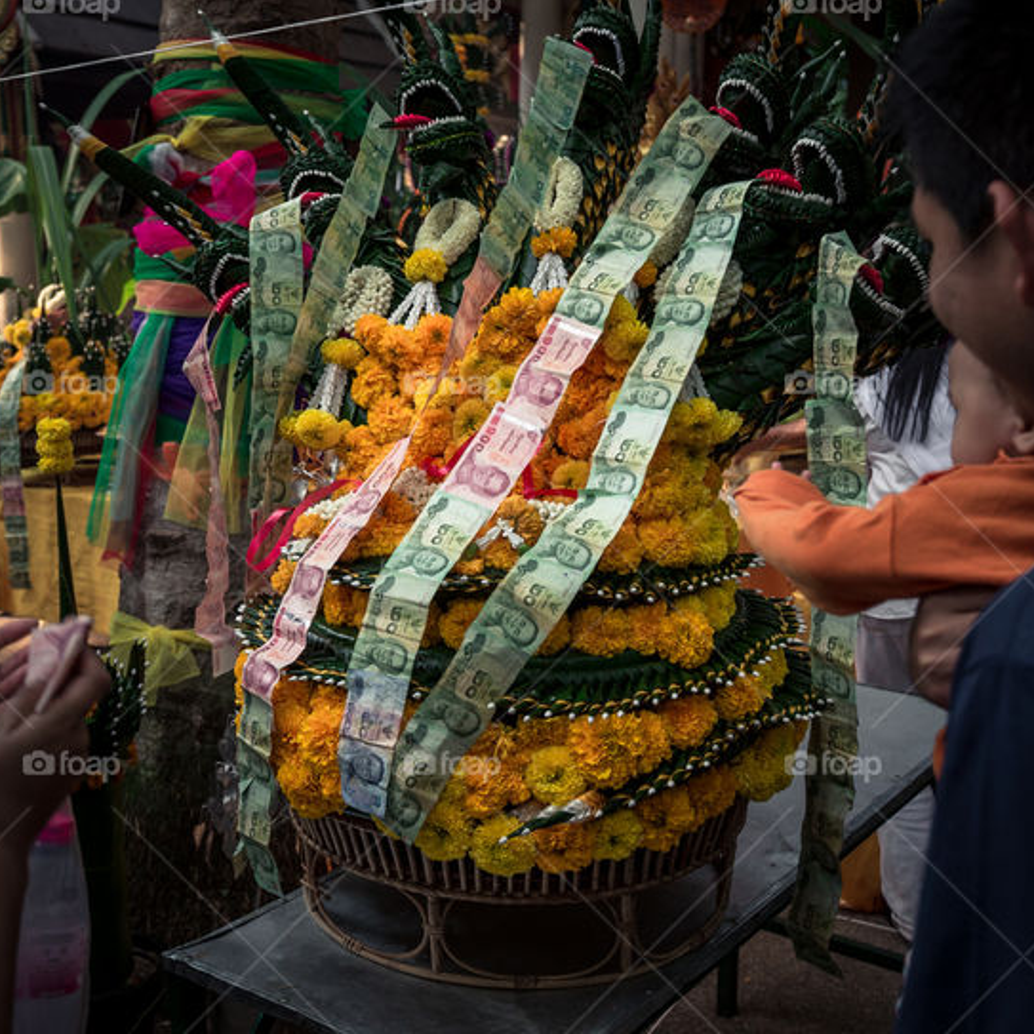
deeper of the person in orange shirt and the woven basket = The woven basket.
the woven basket measured length = 0.47 m.
